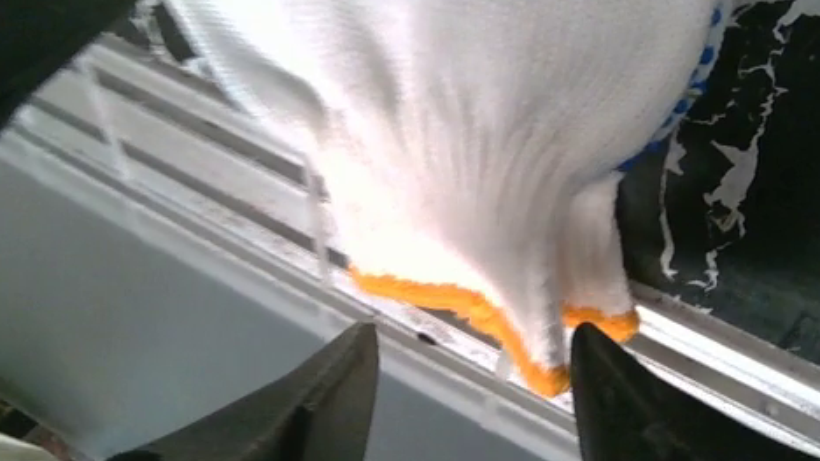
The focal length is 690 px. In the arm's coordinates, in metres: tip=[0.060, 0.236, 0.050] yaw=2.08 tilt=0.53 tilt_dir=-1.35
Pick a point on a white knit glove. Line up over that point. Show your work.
White knit glove: at (459, 7)
Spot straight below the gripper: (495, 310)
Gap right in the picture ≈ -0.012 m
Gap up in the picture ≈ 0.065 m
Picture right, in the arm's axes = (cos(yaw), sin(yaw)) = (cos(2.08), sin(2.08)) = (-0.487, 0.873)
Picture up, in the arm's axes = (-sin(yaw), cos(yaw)) = (-0.873, -0.487)
Move = gap right × picture right + gap up × picture up = -0.012 × (-0.487, 0.873) + 0.065 × (-0.873, -0.487) = (-0.051, -0.042) m
Target = tip + move = (0.060, 0.236) + (-0.051, -0.042) = (0.009, 0.194) m
Distance to move = √((-0.051)² + (-0.042)²) = 0.066 m
Lined up before moving (within 0.02 m)? 0.066 ≥ 0.02, so no
